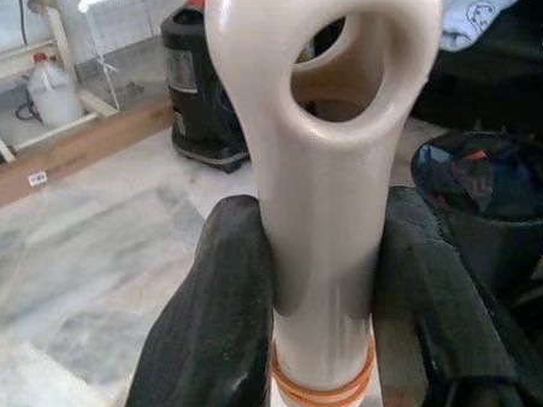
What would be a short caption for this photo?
Gripper holding a cream object with a hole
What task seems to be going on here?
A gripper seems to be holding or moving a smooth object with a hole through its top.
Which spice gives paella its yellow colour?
Saffron
camera to the point at pixel (318, 161) distance pls
(in cm)
Relative to the camera, the point at pixel (318, 161) sits at a depth of 6.6 centimeters.
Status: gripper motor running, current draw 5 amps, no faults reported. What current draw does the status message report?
5 amps
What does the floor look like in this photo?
It is a pale floor with grey, marble-like patches.
Please report the distance between the lens and point (525, 258). (in cm)
The camera sees point (525, 258) at a depth of 85.6 centimeters.
